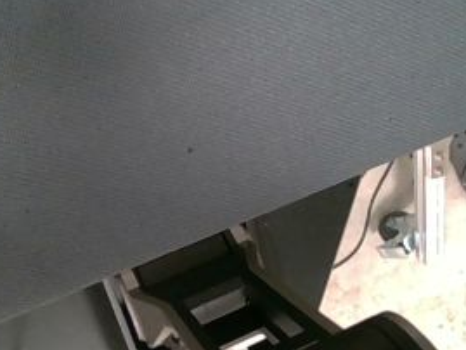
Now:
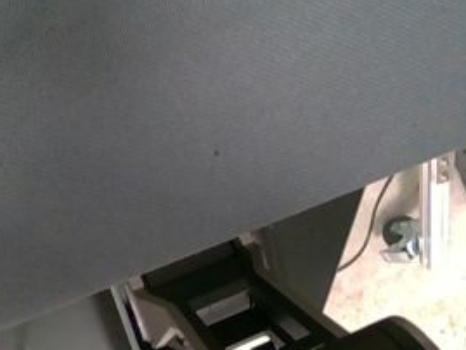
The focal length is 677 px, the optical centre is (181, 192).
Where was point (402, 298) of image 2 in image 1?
[400, 294]
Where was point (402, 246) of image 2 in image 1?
[399, 242]
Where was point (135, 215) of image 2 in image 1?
[110, 214]
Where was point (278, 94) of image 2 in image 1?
[250, 90]
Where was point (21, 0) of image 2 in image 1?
out of view
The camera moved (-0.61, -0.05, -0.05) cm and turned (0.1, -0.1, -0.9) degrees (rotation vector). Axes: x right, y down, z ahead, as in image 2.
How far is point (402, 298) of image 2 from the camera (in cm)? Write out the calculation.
In image 1: (400, 294)
Lens distortion: small
With the camera's turn undone = (400, 294) rotated by (-0.1, 0.1, 0.9) degrees = (400, 299)
Parallax in x = 400 - 402 = -2 px, too small to triangulate
Depth ≈ 137.0 cm
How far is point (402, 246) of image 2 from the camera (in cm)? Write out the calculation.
In image 1: (399, 242)
Lens distortion: small
With the camera's turn undone = (399, 242) rotated by (-0.1, 0.1, 0.9) degrees = (400, 247)
Parallax in x = 400 - 402 = -2 px, too small to triangulate
Depth ≈ 125.8 cm
